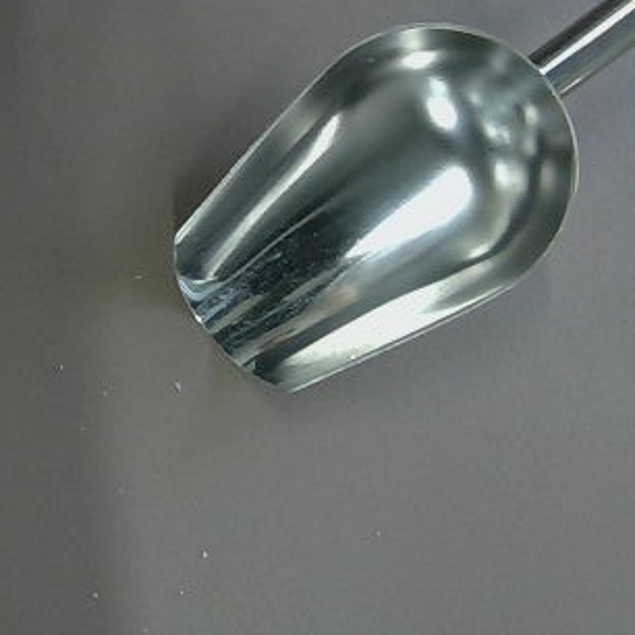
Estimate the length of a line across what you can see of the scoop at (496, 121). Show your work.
True size ≈ 7.9 cm
Endpoints: (411, 28), (569, 201)
Apparent size = √((569 − 411)² + (201 − 28)²) = 234 px
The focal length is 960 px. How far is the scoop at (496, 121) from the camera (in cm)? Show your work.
Depth = focal length × true size / apparent size = 960 × 7.9 / 234 = 32.4 cm
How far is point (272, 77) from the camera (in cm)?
36.1
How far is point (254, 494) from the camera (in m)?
0.355
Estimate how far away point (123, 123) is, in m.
0.360
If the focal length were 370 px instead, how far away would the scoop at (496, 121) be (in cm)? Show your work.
Depth = focal length × true size / apparent size = 370 × 7.9 / 234 = 12.5 cm
